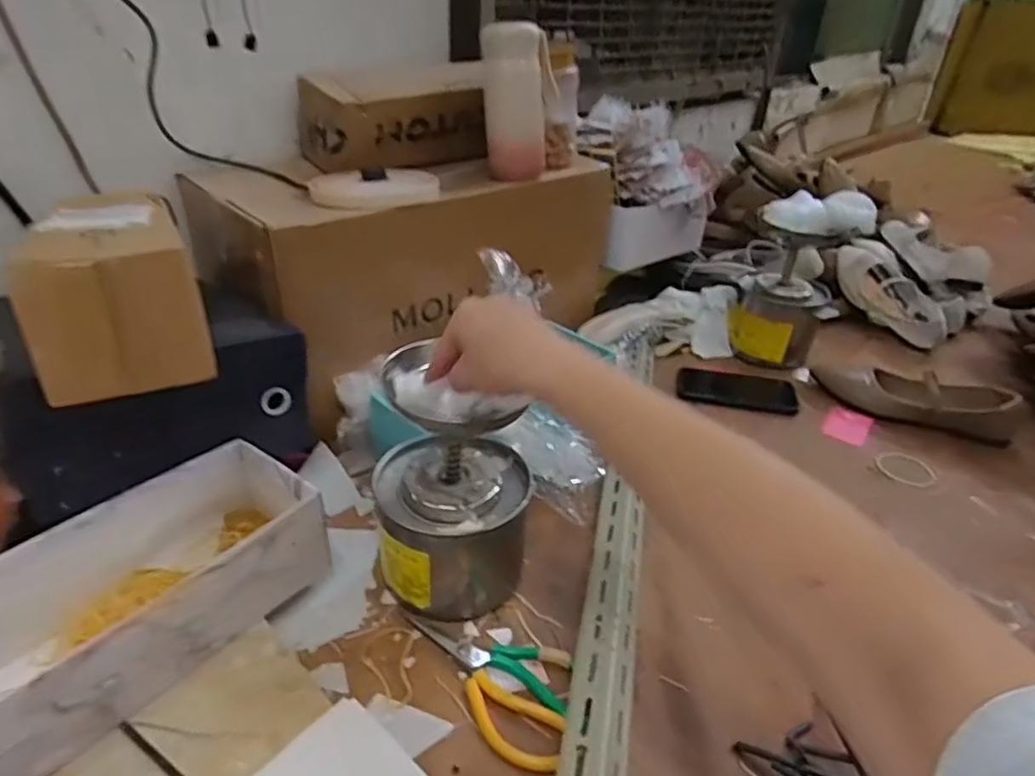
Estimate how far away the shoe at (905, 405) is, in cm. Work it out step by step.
Edge pixels: (809, 370), (1023, 420)
Actual size parallel to the image plane ~ 30.7 cm
Size in pixels = sqrt((1023 - 809)**2 + (420 - 370)**2) = 220 px
Focal length ~ 650 px
Depth = focal length * actual size / size in pixels = 650 * 30.7 / 220 = 90.7 cm
